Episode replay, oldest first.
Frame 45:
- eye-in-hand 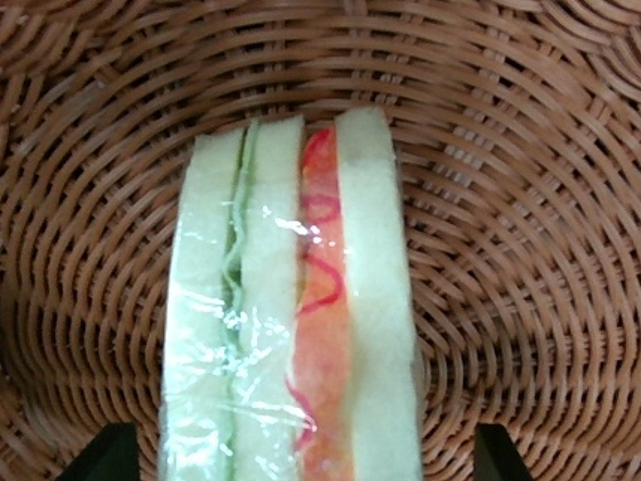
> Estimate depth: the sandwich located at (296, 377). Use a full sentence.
The z-distance from the camera to the sandwich located at (296, 377) is 10.7 cm.
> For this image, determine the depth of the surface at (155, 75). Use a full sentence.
The depth of the surface at (155, 75) is 14.9 cm.
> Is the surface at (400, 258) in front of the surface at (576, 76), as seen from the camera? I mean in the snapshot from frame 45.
Yes.
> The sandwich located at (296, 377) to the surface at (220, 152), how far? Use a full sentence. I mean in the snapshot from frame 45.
The distance separating the sandwich located at (296, 377) and the surface at (220, 152) is roughly 5.4 cm.
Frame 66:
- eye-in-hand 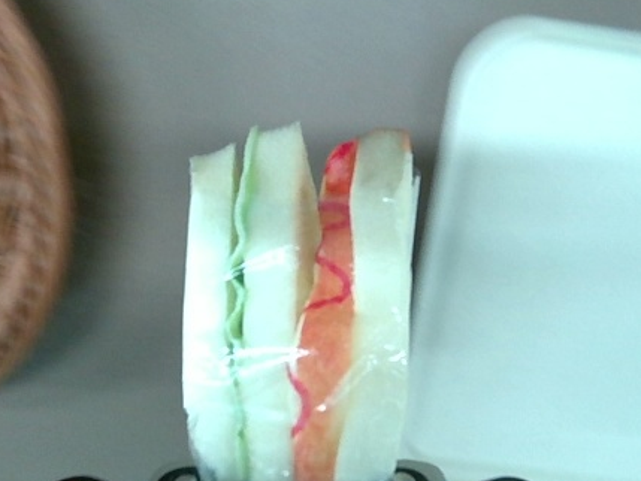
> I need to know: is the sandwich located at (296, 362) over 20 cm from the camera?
No.
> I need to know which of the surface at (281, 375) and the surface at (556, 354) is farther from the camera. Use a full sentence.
Between the surface at (281, 375) and the surface at (556, 354), the one lying at greater depth is the surface at (556, 354).
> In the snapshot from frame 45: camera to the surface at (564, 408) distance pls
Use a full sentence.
The distance between the camera and the surface at (564, 408) comes out to 17.8 cm.
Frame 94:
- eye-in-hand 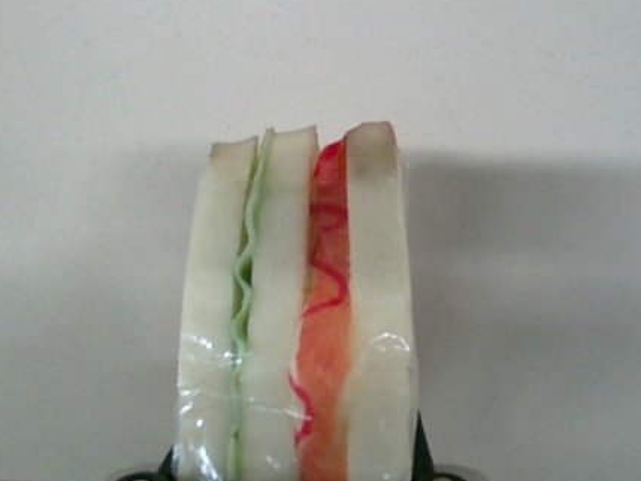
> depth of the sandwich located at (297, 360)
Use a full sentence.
The depth of the sandwich located at (297, 360) is 11.1 cm.
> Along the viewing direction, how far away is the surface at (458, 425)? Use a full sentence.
The surface at (458, 425) appears at a camera distance of 21.6 cm.
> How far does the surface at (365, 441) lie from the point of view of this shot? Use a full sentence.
The z-distance from the camera to the surface at (365, 441) is 10.6 cm.
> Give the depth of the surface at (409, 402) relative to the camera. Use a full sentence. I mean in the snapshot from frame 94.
The depth of the surface at (409, 402) is 10.7 cm.
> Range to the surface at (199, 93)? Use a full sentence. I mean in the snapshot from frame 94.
The distance between the camera and the surface at (199, 93) comes out to 18.7 cm.
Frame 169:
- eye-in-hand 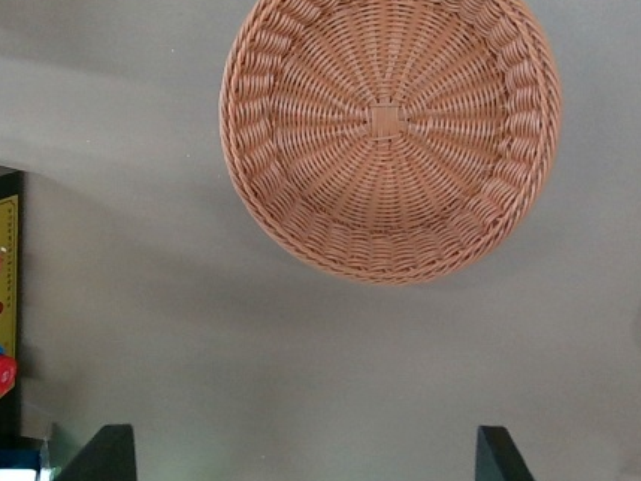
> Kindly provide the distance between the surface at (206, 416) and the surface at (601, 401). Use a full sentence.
A straight line from the surface at (206, 416) to the surface at (601, 401) would be 43.9 cm long.
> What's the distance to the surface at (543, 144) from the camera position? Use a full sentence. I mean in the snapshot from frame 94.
Seen from the camera, the surface at (543, 144) lies at a depth of 18.4 cm.
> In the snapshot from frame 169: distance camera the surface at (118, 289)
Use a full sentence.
Relative to the camera, the surface at (118, 289) sits at a depth of 64.2 cm.
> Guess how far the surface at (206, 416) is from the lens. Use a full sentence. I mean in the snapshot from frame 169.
The surface at (206, 416) sits 67.4 cm from the camera.
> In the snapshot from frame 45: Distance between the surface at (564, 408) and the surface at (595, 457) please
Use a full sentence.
Taking depth into account, the surface at (564, 408) and the surface at (595, 457) are 2.4 cm apart.
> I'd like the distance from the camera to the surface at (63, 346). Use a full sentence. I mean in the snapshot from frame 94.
The surface at (63, 346) appears at a camera distance of 21.6 cm.
